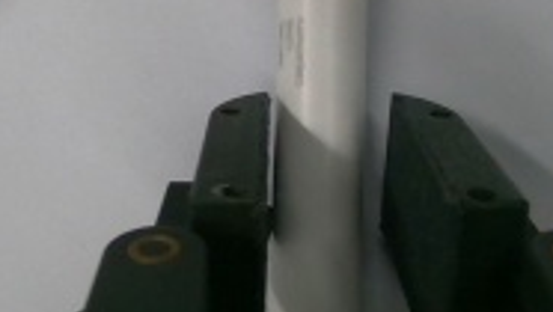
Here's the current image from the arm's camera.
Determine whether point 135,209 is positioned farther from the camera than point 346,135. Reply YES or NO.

YES

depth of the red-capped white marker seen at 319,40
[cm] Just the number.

11.0

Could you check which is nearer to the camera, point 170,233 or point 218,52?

point 170,233

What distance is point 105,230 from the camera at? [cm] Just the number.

12.1

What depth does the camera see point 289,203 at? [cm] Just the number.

9.2

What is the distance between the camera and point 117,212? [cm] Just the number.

12.1

